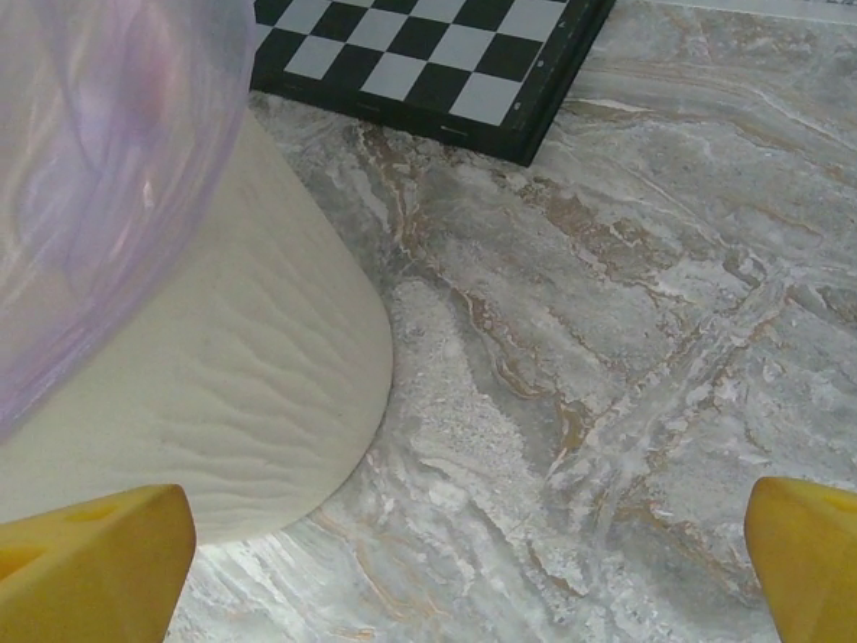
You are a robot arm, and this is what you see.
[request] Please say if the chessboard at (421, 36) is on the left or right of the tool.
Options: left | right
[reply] left
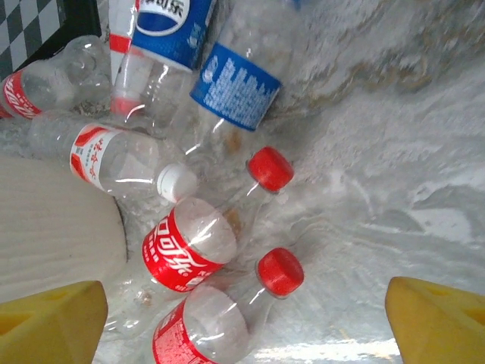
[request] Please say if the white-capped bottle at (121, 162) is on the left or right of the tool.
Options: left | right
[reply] left
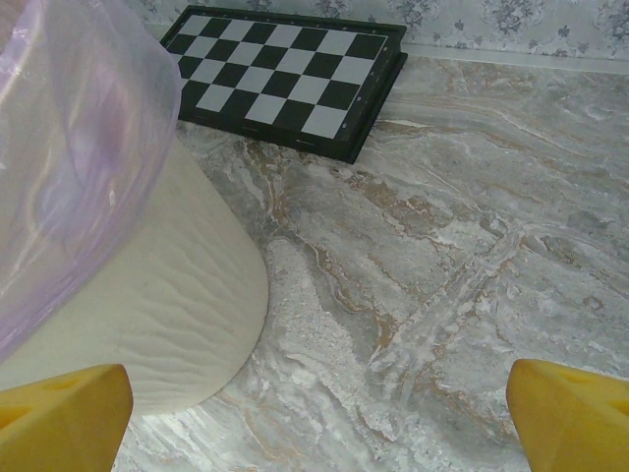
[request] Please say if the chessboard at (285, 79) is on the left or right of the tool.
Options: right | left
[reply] left
